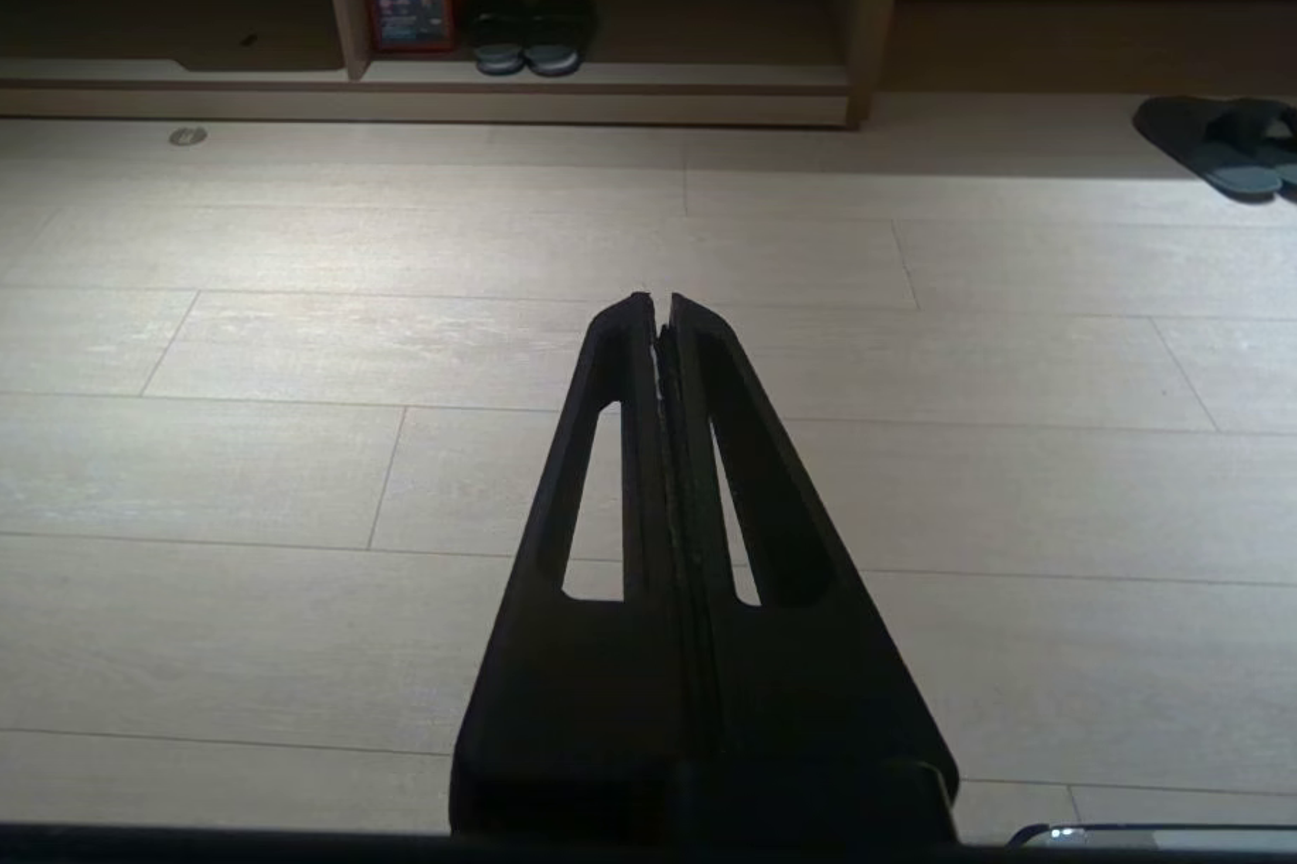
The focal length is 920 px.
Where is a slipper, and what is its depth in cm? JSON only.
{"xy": [1187, 126], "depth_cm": 139.3}
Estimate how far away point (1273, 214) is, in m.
1.282
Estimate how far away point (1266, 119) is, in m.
1.382
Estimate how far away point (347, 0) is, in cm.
139.3
